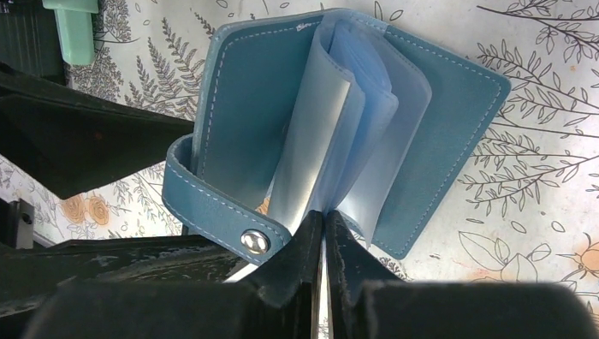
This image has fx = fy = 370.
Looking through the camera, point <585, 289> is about 152 mm away.
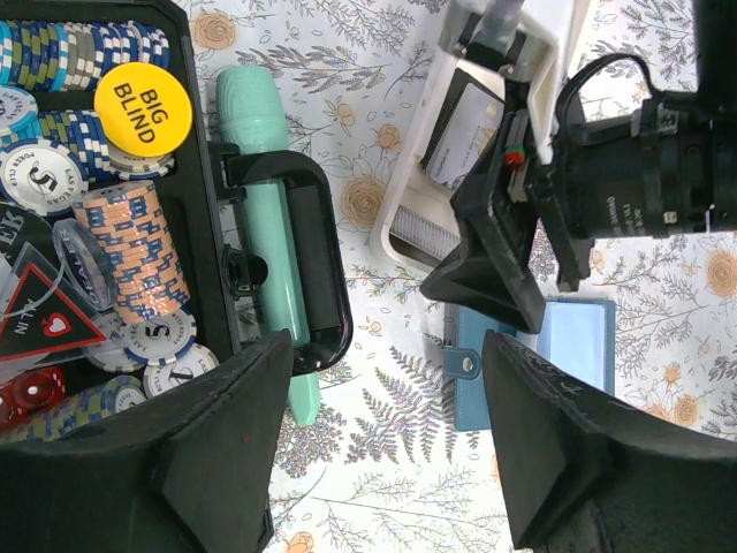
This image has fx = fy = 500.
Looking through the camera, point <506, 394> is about 118 mm away.
